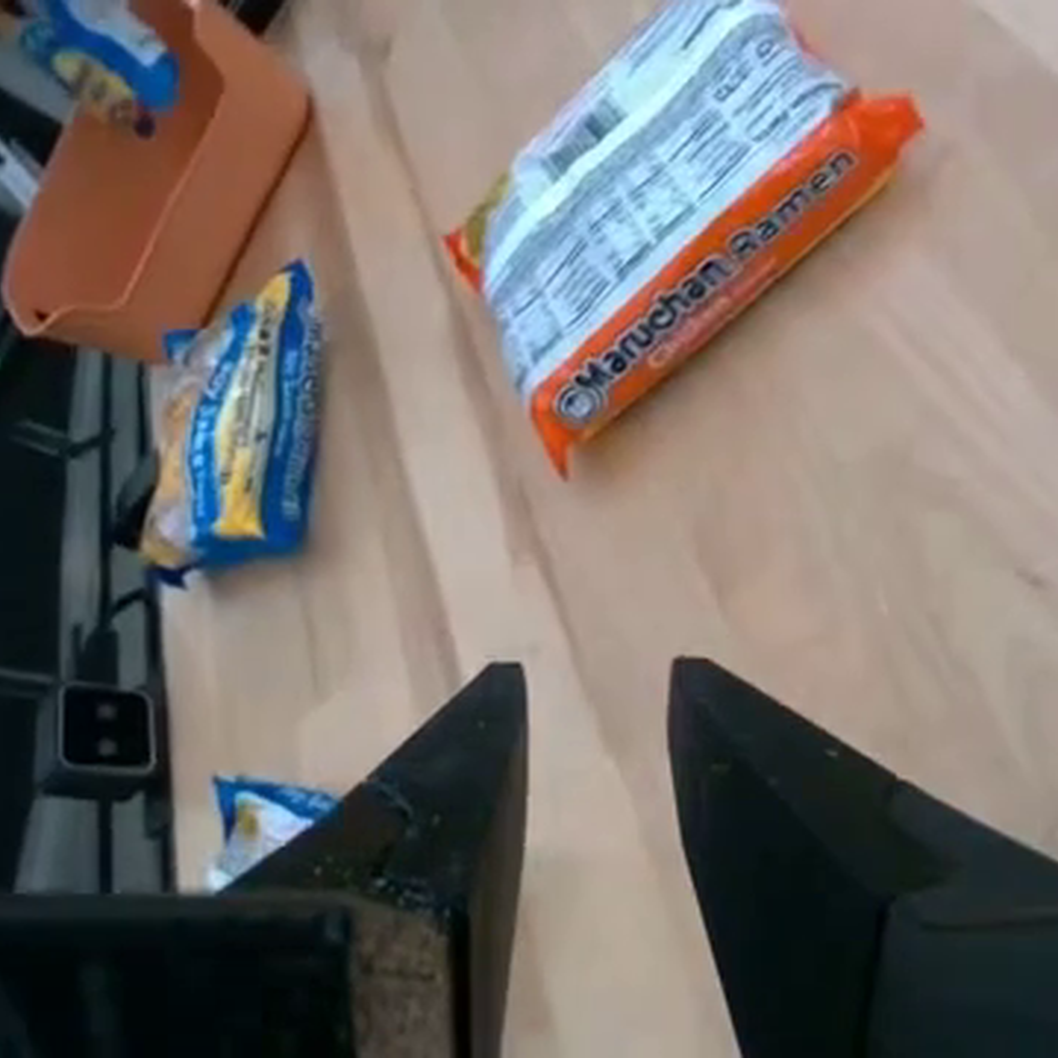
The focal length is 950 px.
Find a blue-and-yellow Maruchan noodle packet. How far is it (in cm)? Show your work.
Position in the image: (239, 427)
Opposite edges: (221, 565), (252, 299)
Size in pixels = sqrt((252 - 221)^2 + (565 - 299)^2) = 268 px
Physical size ≈ 12.6 cm
Distance = focal length * physical size / size in pixels = 950 * 12.6 / 268 = 44.7 cm
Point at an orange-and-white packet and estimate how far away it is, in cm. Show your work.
Position in the image: (715, 151)
Opposite edges: (503, 339), (816, 58)
Size in pixels = sqrt((816 - 503)^2 + (339 - 58)^2) = 421 px
Physical size ≈ 11.8 cm
Distance = focal length * physical size / size in pixels = 950 * 11.8 / 421 = 26.6 cm
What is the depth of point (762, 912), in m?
0.077
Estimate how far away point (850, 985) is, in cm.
6.2
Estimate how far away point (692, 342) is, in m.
0.281
